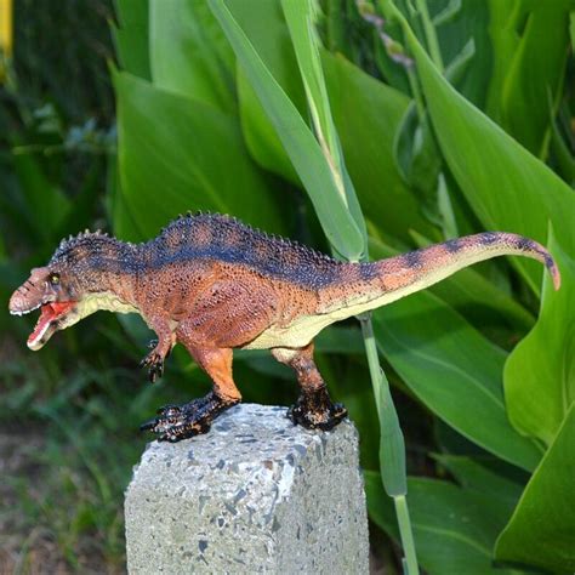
(1) Which has the larger depth value, the spot at (521, 182) or the toy dinosaur at pixel (238, 301)?
Solution: the spot at (521, 182)
(2) Which is the more distant of the spot at (195, 346) and the spot at (137, 110)?
Solution: the spot at (137, 110)
(3) The spot at (129, 155) is how far from the camera? Round it.
Solution: 140 cm
(4) distance from the toy dinosaur at pixel (238, 301) to the spot at (129, 155)? Round it.
Solution: 42 cm
